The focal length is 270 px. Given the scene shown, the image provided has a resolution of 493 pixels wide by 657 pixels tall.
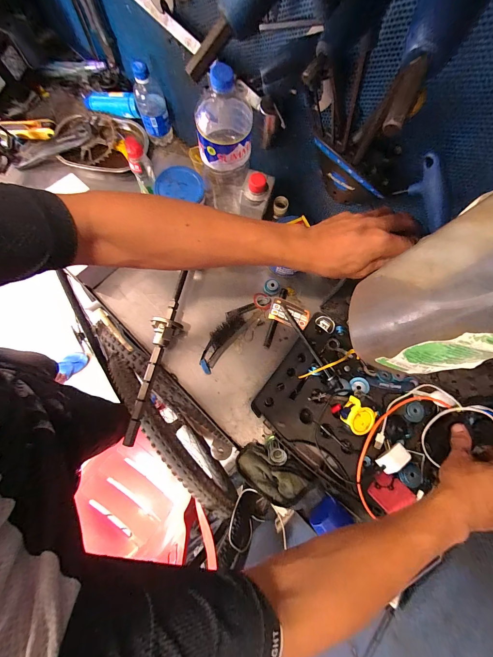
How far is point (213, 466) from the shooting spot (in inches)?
44.33

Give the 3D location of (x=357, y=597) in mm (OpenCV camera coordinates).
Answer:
(112, 272, 278)

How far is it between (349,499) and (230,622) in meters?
0.31

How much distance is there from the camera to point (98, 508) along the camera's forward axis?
2.765 feet

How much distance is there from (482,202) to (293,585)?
371 mm

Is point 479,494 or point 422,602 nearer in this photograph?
point 479,494

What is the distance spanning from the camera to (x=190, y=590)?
249 mm

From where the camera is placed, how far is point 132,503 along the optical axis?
87.0cm

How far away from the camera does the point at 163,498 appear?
0.89 meters

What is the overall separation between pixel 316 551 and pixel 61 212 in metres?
0.45

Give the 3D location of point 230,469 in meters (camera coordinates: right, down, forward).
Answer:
(-0.073, 0.652, 1.263)

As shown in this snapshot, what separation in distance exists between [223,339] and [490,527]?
47.8 cm

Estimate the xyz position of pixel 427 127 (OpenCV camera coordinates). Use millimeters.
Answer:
(196, -218, 286)

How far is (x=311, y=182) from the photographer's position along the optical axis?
49.8 cm

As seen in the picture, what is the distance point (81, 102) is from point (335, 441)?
99.5cm

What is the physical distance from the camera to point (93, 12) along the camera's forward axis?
0.57 m

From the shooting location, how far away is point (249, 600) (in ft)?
0.83

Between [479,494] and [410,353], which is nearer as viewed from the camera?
[410,353]

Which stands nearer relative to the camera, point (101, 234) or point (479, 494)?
point (101, 234)

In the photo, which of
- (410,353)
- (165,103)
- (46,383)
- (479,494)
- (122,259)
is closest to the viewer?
(410,353)

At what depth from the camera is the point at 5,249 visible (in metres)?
0.23

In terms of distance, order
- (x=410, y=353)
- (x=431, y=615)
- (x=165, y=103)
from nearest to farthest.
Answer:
(x=410, y=353), (x=431, y=615), (x=165, y=103)

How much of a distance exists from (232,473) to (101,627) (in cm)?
111.1
